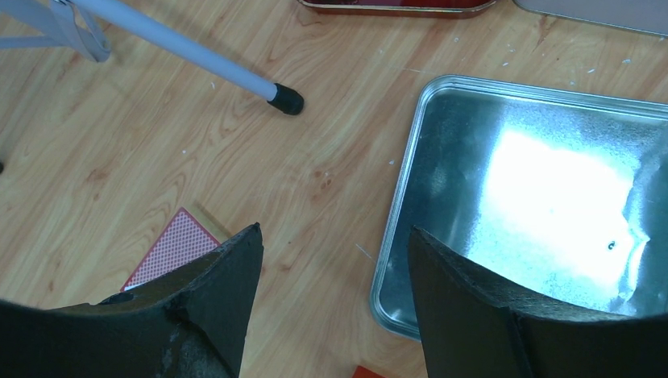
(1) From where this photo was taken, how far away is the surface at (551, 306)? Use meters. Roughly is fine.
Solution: Somewhere near 0.07 m.
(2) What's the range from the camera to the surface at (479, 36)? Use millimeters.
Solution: Roughly 256 mm.
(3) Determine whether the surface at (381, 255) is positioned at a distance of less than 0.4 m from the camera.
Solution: yes
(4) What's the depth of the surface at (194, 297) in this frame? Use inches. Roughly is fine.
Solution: Estimated at 3 in.
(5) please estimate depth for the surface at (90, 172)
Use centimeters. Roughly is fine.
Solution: That's 34 cm.
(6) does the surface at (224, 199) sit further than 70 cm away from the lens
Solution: no
